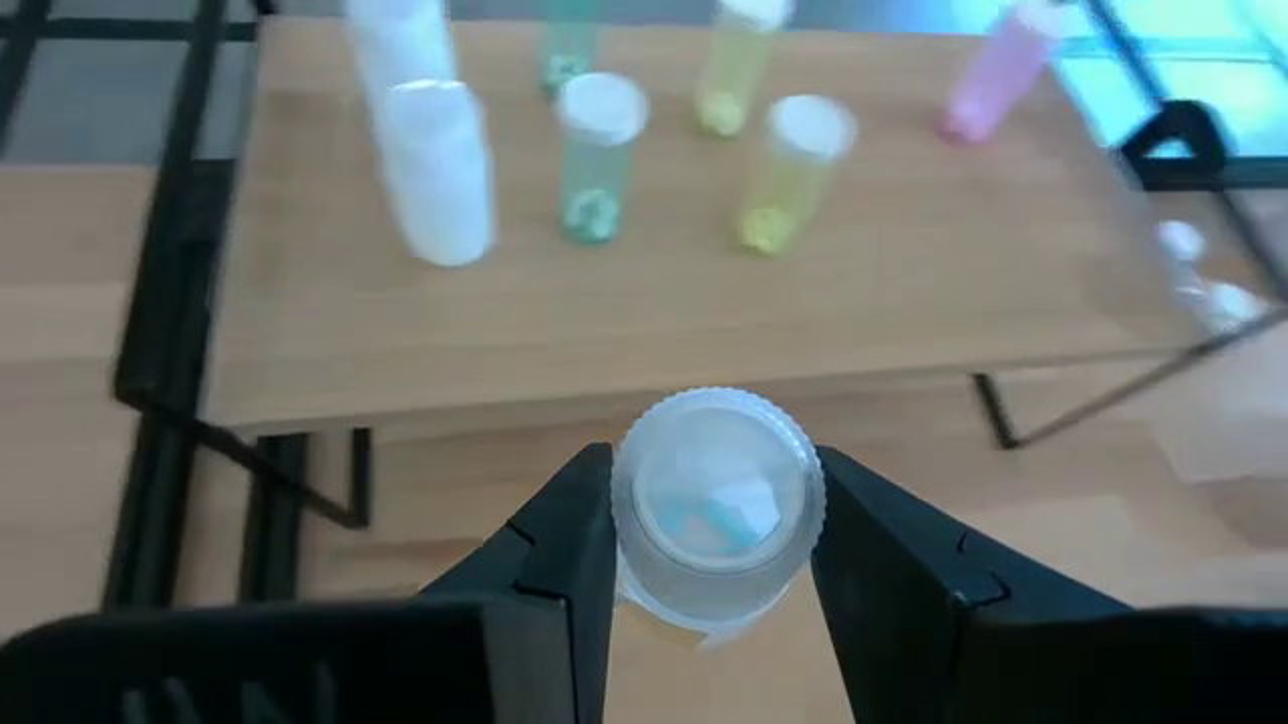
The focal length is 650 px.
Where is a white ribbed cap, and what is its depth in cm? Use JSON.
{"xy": [600, 107], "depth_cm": 20.9}
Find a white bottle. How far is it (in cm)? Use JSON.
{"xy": [431, 139], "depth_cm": 19.4}
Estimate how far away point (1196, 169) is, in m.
0.549
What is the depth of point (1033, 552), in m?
0.387
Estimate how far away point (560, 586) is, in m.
0.068
